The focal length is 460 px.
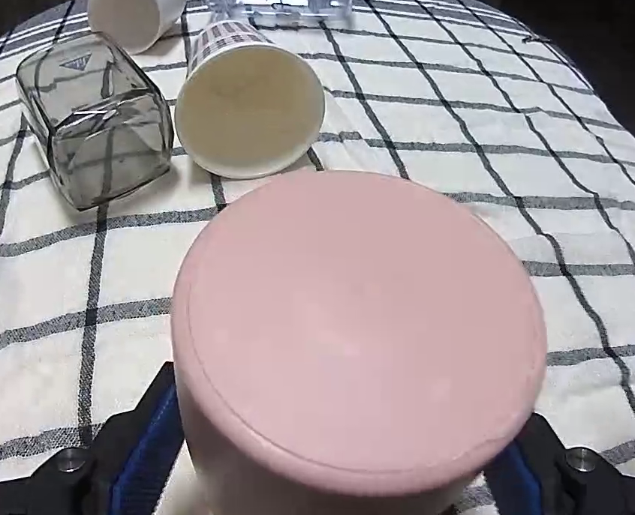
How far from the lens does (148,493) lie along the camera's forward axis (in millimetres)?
79

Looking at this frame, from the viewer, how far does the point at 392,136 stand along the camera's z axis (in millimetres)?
275

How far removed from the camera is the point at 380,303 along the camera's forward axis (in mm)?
65

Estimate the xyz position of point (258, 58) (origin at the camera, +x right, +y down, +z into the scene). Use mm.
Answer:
(-27, -91, 197)

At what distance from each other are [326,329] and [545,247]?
20.2 centimetres

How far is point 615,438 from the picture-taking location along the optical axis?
0.517 ft

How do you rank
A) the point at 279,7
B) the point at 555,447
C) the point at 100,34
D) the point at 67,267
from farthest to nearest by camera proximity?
the point at 279,7, the point at 100,34, the point at 67,267, the point at 555,447

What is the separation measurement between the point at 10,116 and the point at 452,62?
346 mm

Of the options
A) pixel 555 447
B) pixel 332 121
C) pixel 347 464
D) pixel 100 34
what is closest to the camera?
pixel 347 464

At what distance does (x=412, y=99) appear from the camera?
1.001 ft

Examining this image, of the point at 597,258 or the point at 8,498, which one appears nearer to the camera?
the point at 8,498

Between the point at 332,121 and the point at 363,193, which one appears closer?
the point at 363,193

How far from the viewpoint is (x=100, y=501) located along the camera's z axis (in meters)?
0.065

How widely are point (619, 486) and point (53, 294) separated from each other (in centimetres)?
20.9

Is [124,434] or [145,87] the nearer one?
[124,434]

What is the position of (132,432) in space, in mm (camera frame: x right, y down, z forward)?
(-37, 35, 82)

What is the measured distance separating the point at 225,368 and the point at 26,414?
0.141 meters

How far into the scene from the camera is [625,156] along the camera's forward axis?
0.295 meters

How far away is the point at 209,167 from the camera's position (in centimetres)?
22.7

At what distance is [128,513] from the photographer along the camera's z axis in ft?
0.226

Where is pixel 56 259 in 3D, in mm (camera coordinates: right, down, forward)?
(-122, 1, 193)

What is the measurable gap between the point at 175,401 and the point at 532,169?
10.07 inches

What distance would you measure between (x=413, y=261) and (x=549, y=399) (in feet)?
0.466
